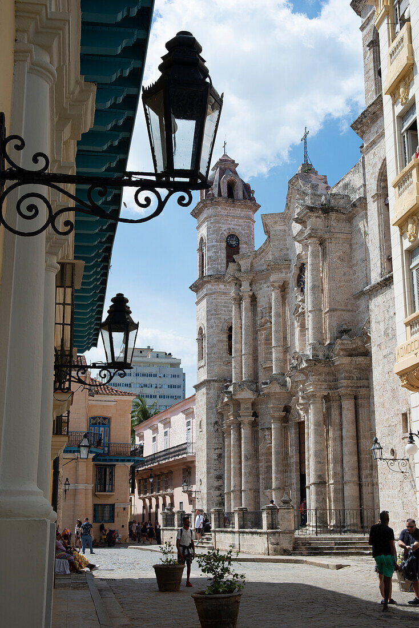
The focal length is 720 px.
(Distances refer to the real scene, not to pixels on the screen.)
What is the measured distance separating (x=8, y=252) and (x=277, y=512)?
20941 millimetres

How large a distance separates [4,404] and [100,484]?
39444 millimetres

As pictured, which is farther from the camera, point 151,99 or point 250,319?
point 250,319

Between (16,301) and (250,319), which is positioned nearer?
(16,301)

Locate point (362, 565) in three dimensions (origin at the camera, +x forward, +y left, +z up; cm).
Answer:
(1883, -402, -660)

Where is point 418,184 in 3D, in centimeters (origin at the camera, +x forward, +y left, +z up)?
(1472, -428, 265)

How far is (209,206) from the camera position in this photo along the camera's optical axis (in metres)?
41.2

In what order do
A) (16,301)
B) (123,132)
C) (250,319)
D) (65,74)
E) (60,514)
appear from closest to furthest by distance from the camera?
(16,301) → (65,74) → (123,132) → (60,514) → (250,319)

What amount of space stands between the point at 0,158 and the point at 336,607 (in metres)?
10.3

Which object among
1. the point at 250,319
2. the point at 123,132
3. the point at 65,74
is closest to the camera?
the point at 65,74

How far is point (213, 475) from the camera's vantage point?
36.9 meters

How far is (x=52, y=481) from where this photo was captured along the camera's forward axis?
14312 millimetres

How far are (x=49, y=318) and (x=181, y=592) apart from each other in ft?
32.7

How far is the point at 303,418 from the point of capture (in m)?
30.1

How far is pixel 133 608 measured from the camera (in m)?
11.8

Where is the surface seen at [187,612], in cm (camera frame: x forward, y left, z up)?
(1120, 34, -466)

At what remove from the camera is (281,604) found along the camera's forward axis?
1205 cm

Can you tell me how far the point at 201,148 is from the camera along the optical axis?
4.05 metres

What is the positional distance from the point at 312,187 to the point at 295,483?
1250cm

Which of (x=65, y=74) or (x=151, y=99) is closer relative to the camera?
(x=151, y=99)

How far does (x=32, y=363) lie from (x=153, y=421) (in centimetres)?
5473

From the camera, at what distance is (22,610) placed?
370 cm

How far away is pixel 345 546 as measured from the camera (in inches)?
898
